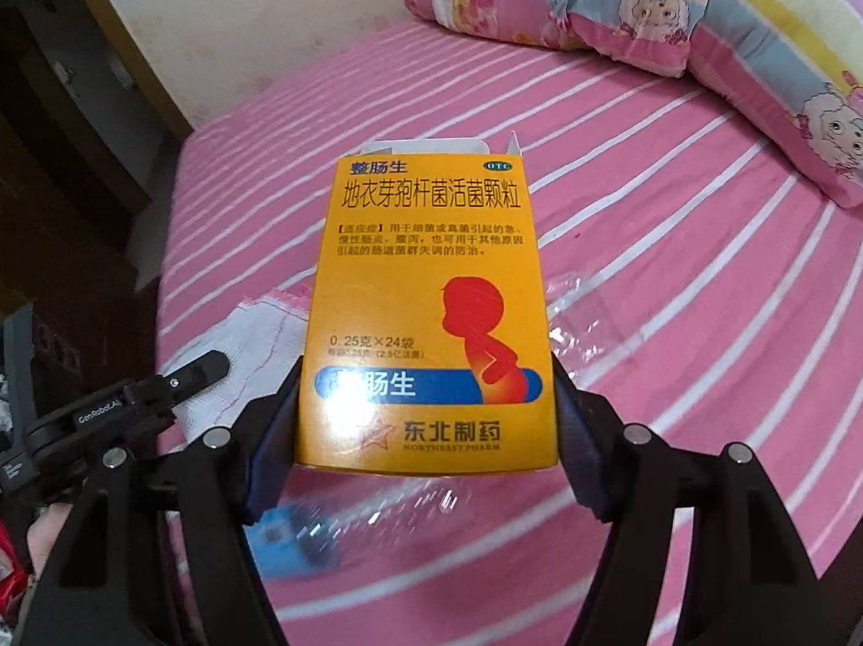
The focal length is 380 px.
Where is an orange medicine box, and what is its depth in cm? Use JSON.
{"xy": [425, 315], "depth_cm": 10.3}
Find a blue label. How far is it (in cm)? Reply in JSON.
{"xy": [313, 537], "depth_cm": 22.4}
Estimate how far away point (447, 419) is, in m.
0.090
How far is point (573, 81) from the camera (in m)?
0.508
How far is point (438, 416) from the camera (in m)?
0.090
